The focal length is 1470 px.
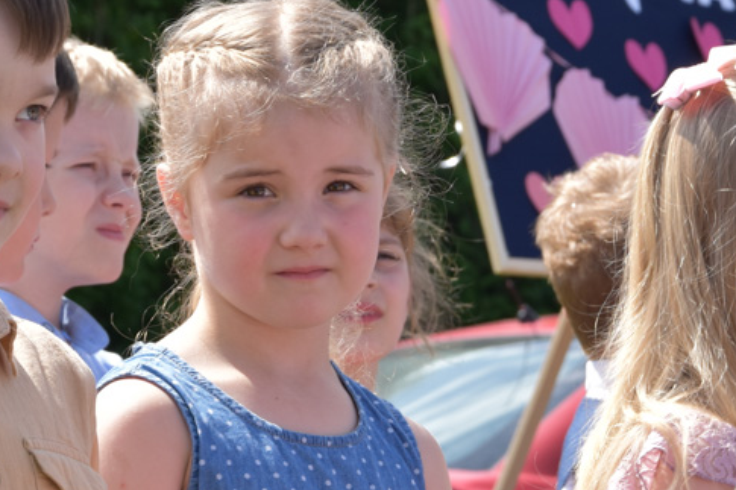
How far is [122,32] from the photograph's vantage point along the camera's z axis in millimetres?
8120

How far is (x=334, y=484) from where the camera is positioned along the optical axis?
1.93 meters

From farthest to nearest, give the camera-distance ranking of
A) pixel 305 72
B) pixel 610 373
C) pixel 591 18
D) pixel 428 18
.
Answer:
pixel 428 18, pixel 591 18, pixel 610 373, pixel 305 72

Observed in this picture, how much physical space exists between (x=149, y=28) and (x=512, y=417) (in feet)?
14.0

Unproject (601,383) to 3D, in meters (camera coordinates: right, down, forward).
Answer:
(0.44, 0.26, 2.77)

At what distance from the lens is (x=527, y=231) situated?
3871 mm

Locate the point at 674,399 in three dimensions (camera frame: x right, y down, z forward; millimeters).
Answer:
(452, 228, 2169)

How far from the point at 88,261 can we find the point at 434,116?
2.52ft

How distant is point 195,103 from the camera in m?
2.04

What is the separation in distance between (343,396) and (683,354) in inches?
20.8

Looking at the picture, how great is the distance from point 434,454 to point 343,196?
42 cm

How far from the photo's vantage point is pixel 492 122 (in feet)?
12.9

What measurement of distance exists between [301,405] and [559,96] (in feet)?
7.47

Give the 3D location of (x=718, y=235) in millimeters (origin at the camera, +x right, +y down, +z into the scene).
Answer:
(532, -14, 2230)

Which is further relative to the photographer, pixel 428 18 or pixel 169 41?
pixel 428 18

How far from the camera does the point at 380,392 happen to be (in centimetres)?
468

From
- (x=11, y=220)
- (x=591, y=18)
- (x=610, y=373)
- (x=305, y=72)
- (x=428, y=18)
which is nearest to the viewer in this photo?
(x=11, y=220)

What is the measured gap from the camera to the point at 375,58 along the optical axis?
2095mm

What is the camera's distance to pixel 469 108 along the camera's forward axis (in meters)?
3.86

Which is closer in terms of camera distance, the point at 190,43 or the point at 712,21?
the point at 190,43

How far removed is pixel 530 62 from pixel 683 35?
0.71 metres

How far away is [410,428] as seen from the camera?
2.16 m

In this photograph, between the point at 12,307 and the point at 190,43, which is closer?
the point at 190,43
